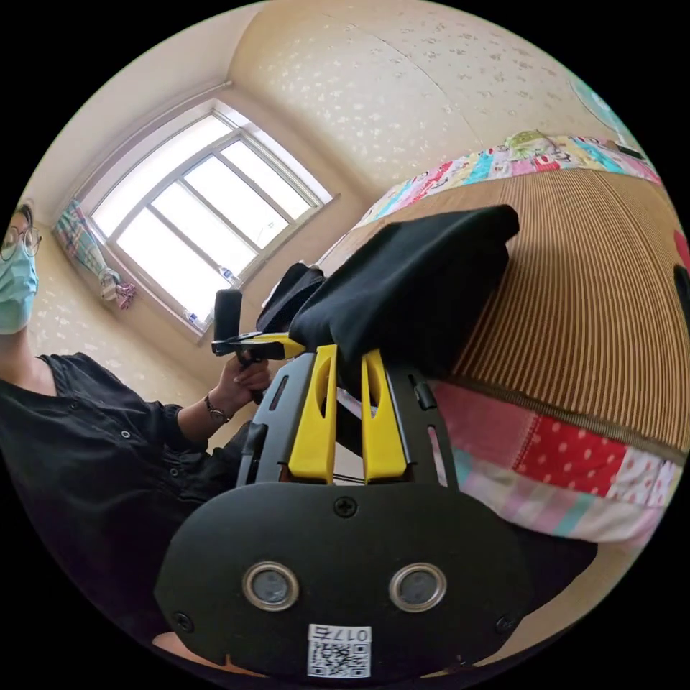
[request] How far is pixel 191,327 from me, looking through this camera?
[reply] Seen from the camera, pixel 191,327 lies at a depth of 1.401 metres.
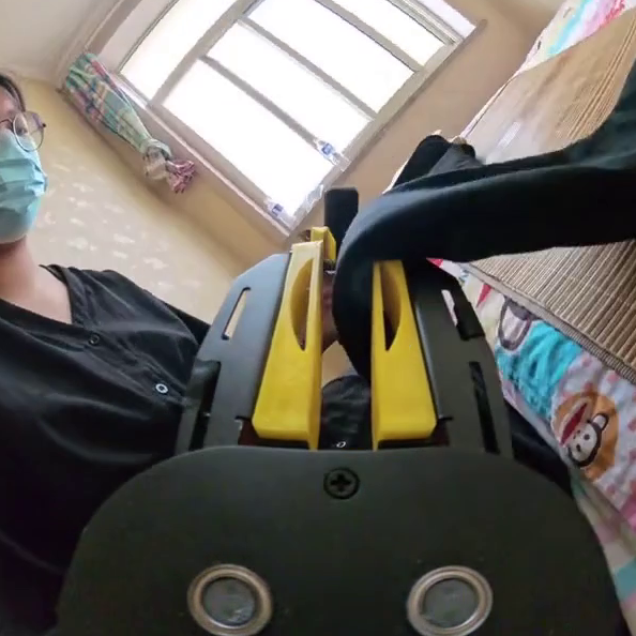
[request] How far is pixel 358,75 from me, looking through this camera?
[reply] Seen from the camera, pixel 358,75 lies at a depth of 1.426 metres.
